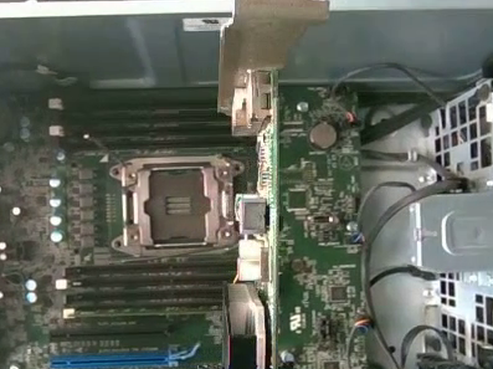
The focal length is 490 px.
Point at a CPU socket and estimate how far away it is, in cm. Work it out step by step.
Location: (176, 195)
Opposite edges: (177, 156), (178, 250)
Size in pixels = √((178 - 177)² + (250 - 156)²) = 94 px
Actual size ≈ 7.2 cm
Depth = focal length × actual size / size in pixels = 490 × 7.2 / 94 = 37.5 cm
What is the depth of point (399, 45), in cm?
30.6
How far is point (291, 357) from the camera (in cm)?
37.4
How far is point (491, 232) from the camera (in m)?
0.30
